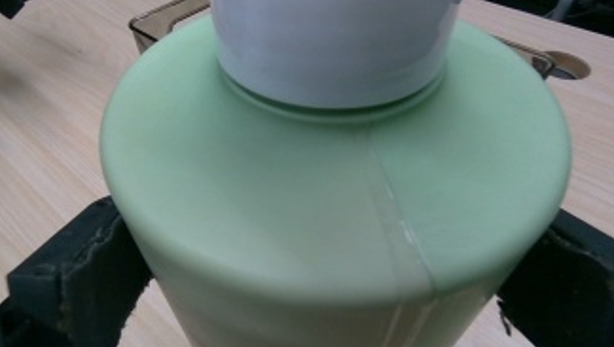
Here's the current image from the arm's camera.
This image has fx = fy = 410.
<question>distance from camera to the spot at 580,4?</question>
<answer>172.1 cm</answer>
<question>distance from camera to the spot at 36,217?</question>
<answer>27.5 cm</answer>
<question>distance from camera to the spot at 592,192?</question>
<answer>30.2 cm</answer>
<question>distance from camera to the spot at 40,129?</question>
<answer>33.7 cm</answer>
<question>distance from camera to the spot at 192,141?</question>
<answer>6.3 cm</answer>
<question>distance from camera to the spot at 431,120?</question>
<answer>6.6 cm</answer>
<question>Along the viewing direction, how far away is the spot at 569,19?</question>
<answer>168.8 cm</answer>
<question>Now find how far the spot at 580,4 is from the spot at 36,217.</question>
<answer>205.0 cm</answer>
